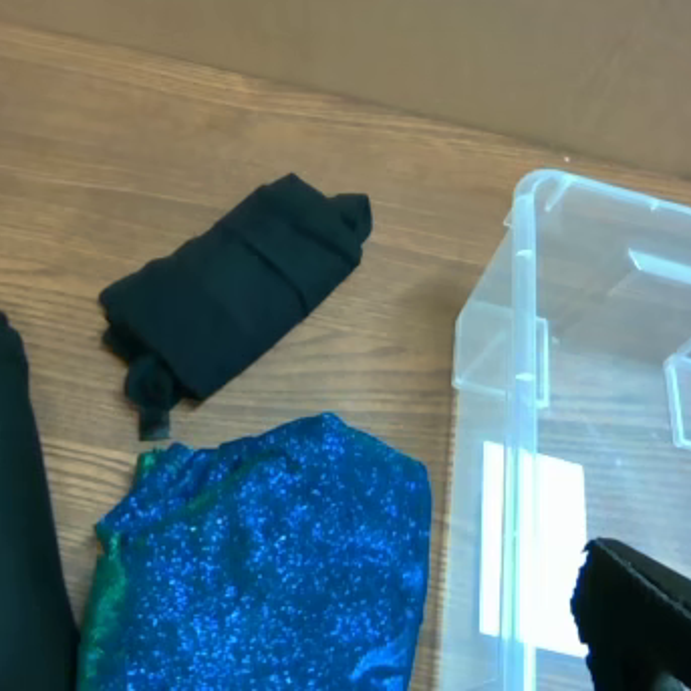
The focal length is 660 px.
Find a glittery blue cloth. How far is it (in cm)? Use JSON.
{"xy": [260, 579], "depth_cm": 32.2}
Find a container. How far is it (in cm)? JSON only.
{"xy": [681, 337], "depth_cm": 46.8}
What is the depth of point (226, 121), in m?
0.57
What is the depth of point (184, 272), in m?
0.44
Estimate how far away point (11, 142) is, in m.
0.53
